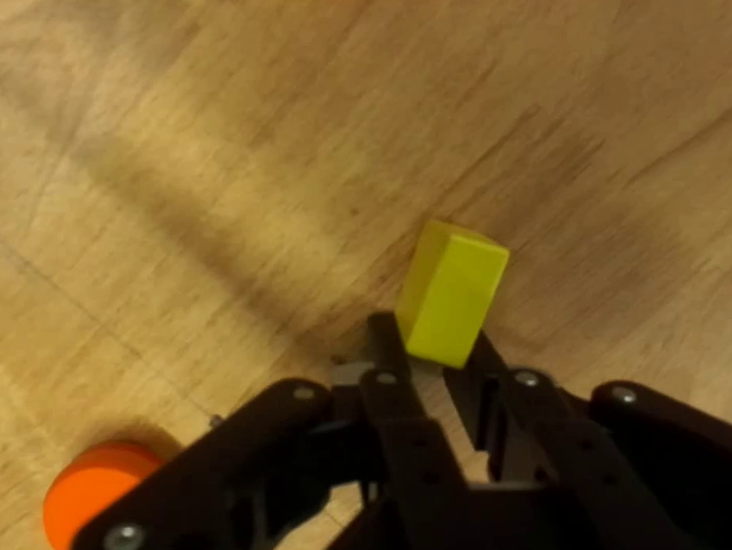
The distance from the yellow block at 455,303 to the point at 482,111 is 2.0 inches.
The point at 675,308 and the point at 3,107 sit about 7.7 inches from each other.
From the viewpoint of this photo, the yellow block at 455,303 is 5.8 inches away.
